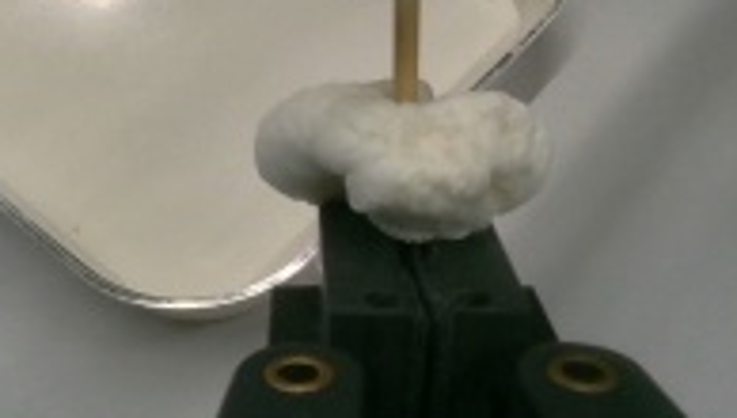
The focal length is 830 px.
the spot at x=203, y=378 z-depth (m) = 0.160
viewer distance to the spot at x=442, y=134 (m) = 0.093
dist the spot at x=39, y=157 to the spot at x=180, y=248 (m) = 0.043
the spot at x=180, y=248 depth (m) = 0.175
